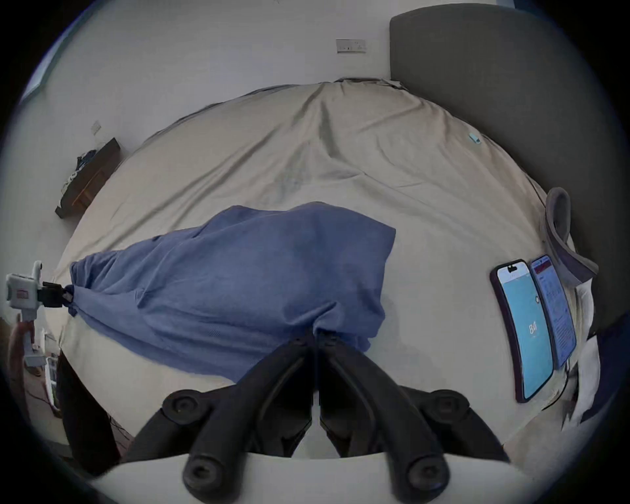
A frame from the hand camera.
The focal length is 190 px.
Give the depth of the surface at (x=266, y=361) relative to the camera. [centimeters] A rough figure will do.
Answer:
approximately 7 cm
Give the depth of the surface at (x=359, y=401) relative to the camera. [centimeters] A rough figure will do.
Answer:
approximately 5 cm
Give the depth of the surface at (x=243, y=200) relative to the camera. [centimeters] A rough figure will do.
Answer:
approximately 24 cm
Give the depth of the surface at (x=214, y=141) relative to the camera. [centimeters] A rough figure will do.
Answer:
approximately 41 cm
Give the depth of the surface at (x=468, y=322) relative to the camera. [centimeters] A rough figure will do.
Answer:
approximately 13 cm
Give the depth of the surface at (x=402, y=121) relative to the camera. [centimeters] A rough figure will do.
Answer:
approximately 36 cm
